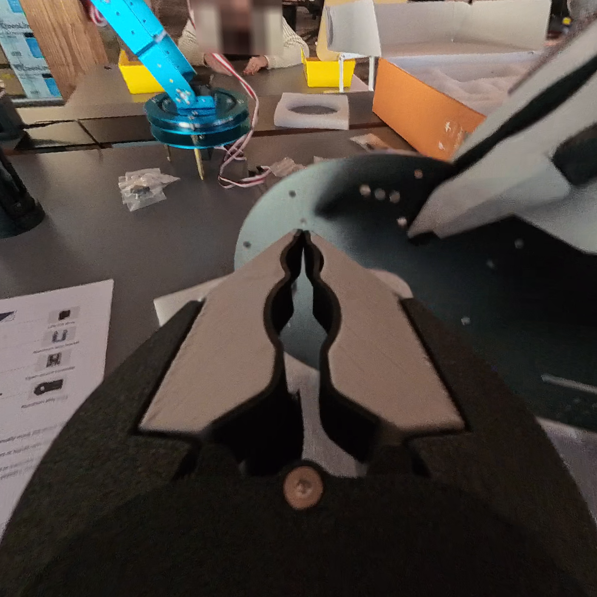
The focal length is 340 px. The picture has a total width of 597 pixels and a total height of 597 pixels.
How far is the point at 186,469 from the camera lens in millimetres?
62

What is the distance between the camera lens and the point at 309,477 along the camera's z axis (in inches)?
2.23

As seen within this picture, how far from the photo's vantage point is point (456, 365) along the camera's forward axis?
0.077 meters

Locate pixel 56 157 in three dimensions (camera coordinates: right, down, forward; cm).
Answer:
(-31.9, -19.0, 44.8)

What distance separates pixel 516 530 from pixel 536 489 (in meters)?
0.011

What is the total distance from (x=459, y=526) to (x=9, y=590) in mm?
60

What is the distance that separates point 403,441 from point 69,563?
5.2cm

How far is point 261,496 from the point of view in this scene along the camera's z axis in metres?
0.054

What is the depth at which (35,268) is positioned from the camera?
31.4 cm

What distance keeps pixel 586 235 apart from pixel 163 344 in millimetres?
146

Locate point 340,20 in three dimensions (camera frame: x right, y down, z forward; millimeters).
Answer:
(85, -552, 622)

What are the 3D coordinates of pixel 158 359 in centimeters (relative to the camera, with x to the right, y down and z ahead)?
(-3.1, 1.3, 8.0)

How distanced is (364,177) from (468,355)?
0.292ft

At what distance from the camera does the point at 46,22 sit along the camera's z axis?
1840mm

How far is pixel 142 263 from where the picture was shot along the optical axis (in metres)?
0.319

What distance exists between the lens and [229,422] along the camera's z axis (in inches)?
2.67

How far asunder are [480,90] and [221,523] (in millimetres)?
618

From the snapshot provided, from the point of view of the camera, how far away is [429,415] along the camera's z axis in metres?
0.068
